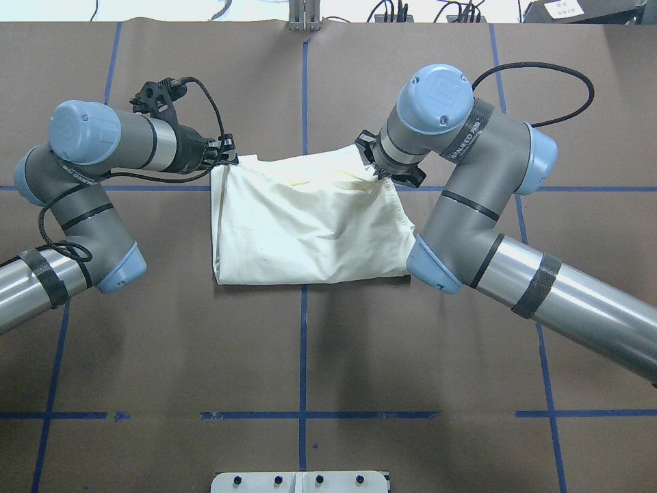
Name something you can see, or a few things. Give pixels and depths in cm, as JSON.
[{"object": "aluminium frame post", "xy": [304, 15], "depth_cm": 99.2}, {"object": "black power adapter box", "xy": [537, 11], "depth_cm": 112.0}]
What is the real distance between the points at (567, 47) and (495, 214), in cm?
68.1
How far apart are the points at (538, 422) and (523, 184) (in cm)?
41.7
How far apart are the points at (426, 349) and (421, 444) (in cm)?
14.7
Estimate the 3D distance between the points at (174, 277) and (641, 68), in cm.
103.5
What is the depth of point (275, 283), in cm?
82.3
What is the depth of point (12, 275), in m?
0.586
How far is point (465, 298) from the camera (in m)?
0.824
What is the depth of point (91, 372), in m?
0.775
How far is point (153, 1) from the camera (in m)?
1.200
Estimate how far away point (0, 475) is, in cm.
71.6
